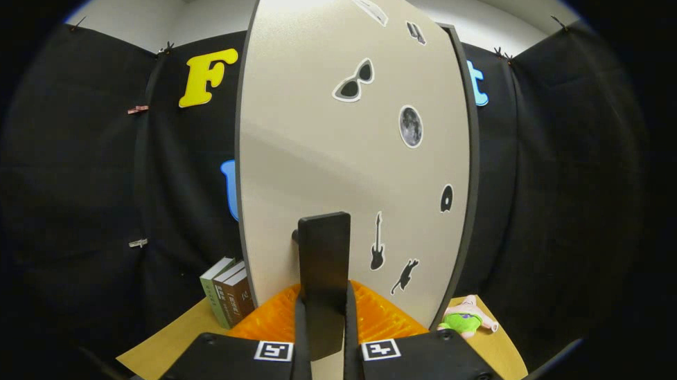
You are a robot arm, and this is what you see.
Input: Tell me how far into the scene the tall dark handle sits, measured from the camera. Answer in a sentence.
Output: The estimated depth of the tall dark handle from the camera is 114 mm.
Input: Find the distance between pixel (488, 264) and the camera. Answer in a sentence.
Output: From the viewpoint of this photo, pixel (488, 264) is 818 mm away.
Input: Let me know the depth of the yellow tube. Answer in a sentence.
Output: There isn't a yellow tube in this view.
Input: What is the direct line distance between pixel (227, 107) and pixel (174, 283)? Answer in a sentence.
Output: Measured point to point, pixel (227, 107) and pixel (174, 283) are 875 mm apart.
